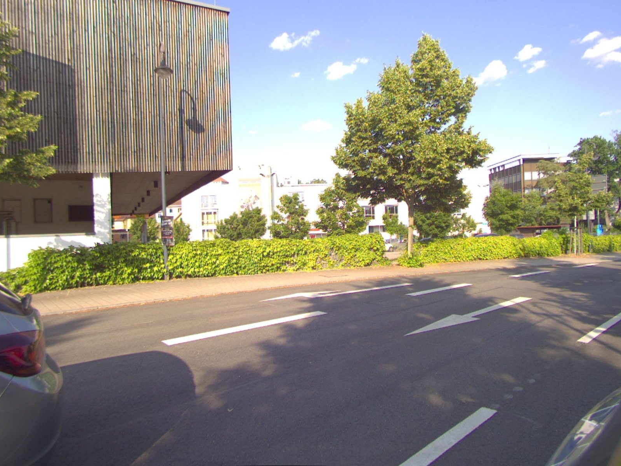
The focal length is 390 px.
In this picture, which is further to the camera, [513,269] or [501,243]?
[501,243]

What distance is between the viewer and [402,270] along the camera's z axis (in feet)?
47.0

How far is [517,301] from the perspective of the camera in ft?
27.4

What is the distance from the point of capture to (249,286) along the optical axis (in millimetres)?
10108

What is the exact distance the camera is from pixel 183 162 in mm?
12492

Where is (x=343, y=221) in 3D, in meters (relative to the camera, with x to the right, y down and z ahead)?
(2.28, -0.77, 27.29)

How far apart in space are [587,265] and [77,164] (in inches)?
788

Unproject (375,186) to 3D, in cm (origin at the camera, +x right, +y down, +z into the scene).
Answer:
(295, -202, 1791)

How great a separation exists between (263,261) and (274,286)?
9.52ft

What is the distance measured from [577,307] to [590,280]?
16.6 ft

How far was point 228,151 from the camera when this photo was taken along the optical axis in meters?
13.3

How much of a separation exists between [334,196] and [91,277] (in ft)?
62.7

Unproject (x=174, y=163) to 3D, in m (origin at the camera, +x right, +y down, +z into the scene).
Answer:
(-4.45, -2.19, 12.26)

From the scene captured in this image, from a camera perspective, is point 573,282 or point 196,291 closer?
point 196,291

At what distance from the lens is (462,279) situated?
11.9m

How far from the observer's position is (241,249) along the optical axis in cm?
1253

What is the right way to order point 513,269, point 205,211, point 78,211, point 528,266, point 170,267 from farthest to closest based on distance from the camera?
point 205,211, point 78,211, point 528,266, point 513,269, point 170,267

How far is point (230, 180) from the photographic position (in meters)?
76.3

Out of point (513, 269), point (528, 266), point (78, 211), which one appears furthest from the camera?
point (78, 211)

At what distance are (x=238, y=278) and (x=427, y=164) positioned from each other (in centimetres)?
852

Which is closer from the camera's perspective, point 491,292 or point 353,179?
point 491,292

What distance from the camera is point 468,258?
730 inches

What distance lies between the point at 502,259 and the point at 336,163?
9207 mm
